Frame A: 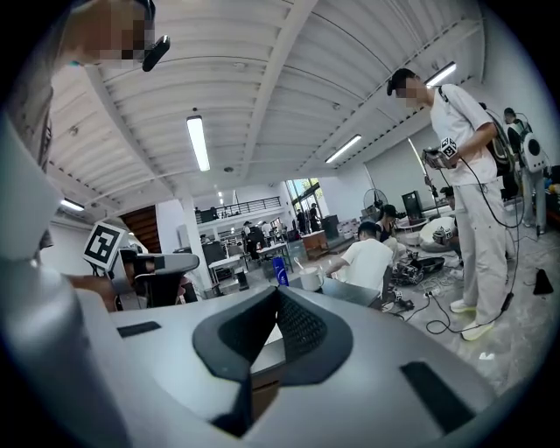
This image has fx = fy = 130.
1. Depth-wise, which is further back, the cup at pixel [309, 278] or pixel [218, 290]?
pixel [218, 290]
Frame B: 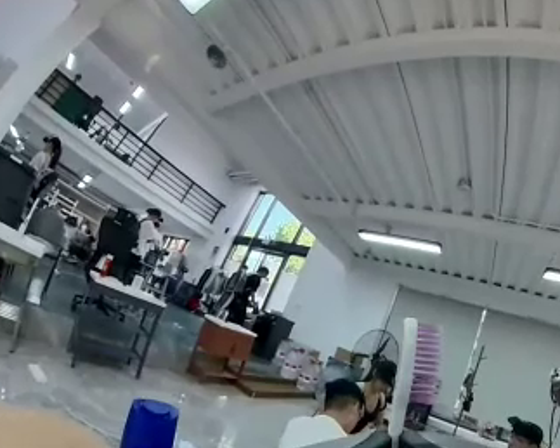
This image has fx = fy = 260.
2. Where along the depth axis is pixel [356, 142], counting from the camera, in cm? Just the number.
258
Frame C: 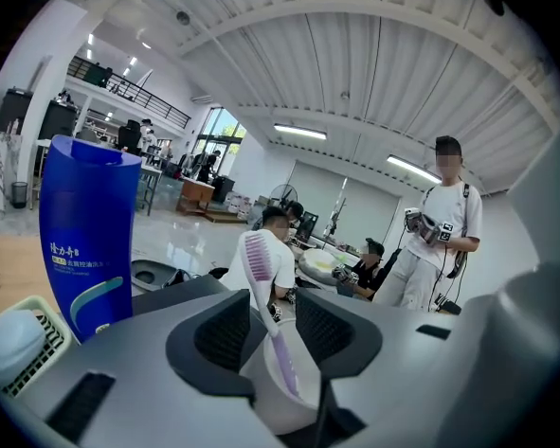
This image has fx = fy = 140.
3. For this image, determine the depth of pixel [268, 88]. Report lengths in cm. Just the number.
197
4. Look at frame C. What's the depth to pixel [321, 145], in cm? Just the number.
349
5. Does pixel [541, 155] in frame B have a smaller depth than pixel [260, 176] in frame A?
Yes
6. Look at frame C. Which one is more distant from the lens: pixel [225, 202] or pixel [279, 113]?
pixel [225, 202]
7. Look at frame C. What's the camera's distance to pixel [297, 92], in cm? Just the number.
189
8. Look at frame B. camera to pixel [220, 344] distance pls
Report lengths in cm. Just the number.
307
